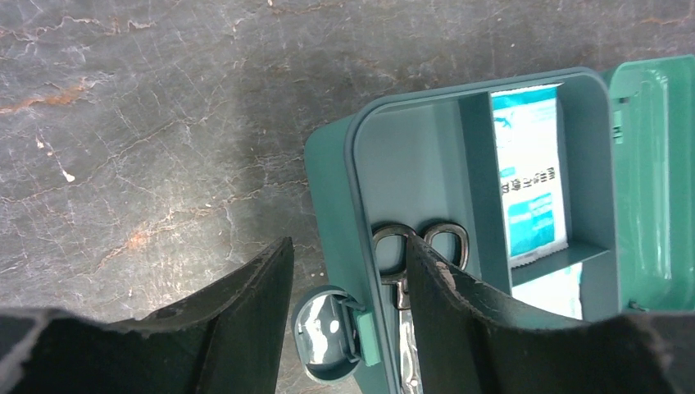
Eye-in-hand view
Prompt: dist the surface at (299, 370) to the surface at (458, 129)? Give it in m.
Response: 0.228

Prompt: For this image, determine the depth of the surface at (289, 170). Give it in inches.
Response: 10.6

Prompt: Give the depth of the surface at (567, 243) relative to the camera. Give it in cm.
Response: 22.0

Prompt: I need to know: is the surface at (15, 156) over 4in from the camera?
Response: Yep

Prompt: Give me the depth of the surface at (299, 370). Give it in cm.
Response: 29.0

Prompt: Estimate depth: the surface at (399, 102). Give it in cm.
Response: 15.9

